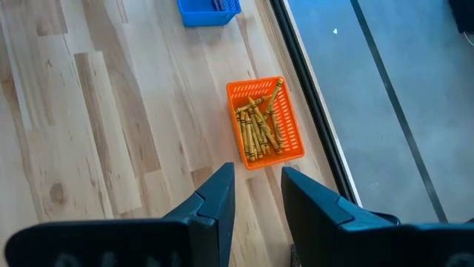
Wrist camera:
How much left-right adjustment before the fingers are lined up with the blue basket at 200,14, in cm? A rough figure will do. Probably 8 cm left.
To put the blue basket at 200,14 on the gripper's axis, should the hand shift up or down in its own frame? The gripper should go up.
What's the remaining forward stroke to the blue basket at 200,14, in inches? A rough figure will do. Roughly 15 in.
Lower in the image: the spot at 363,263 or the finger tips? In the image, the spot at 363,263 appears lower than the finger tips.
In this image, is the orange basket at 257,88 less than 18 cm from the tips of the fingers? No
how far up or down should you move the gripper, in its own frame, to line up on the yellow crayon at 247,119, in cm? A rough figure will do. It's 8 cm down in the gripper's frame.
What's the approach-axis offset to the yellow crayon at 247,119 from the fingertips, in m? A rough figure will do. Roughly 0.34 m ahead of the tips.
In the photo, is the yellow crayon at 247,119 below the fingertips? No.
